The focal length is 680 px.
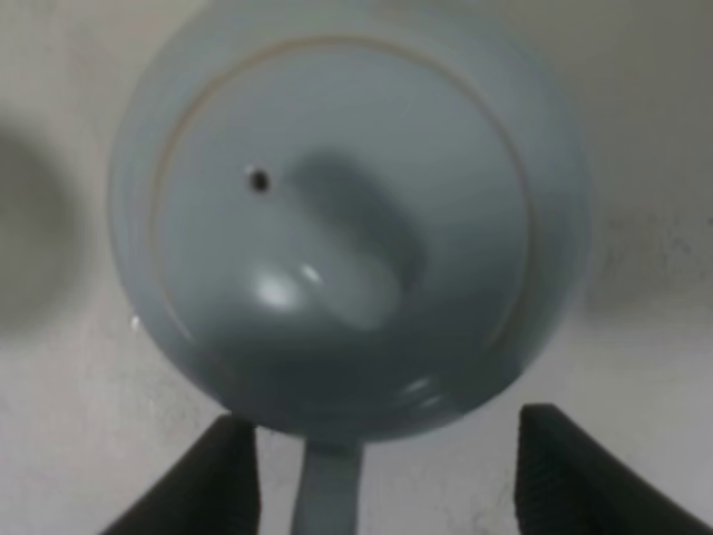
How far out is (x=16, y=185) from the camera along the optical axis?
15.9cm

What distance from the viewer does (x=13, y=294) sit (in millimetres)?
166

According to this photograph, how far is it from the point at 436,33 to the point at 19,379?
0.130 m

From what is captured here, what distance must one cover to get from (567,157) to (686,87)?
1.11 inches

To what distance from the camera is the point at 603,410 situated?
162 mm

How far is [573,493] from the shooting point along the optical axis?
9.1 cm

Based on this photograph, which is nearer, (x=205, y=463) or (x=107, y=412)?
(x=205, y=463)

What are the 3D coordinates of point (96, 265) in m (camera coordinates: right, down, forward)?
(-0.062, -0.001, 0.162)

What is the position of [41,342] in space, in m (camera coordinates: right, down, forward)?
(-0.078, 0.018, 0.168)

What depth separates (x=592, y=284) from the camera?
155 millimetres

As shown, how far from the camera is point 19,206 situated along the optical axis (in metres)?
0.160

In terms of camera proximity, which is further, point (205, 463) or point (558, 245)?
point (558, 245)

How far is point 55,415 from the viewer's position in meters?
0.173

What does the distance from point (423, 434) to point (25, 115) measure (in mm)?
119

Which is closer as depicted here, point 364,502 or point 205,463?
point 205,463

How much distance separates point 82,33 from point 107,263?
0.052m

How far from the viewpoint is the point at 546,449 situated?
10.1 centimetres

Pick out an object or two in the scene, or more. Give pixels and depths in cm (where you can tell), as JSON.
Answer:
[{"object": "round lid", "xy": [345, 223]}, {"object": "loop handle", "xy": [326, 490], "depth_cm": 17.1}]
